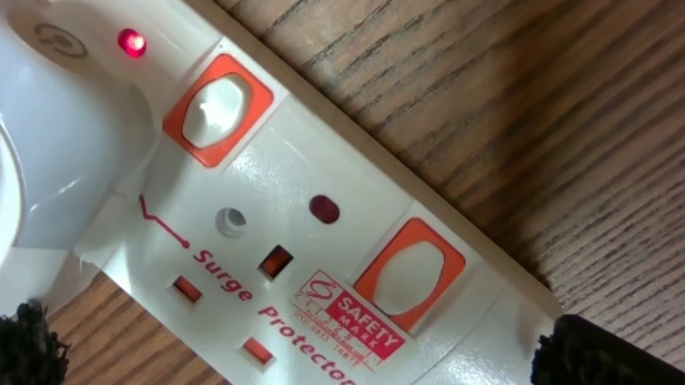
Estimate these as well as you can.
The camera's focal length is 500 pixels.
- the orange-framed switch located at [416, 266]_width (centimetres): 2.0
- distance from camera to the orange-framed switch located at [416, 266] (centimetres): 10.6
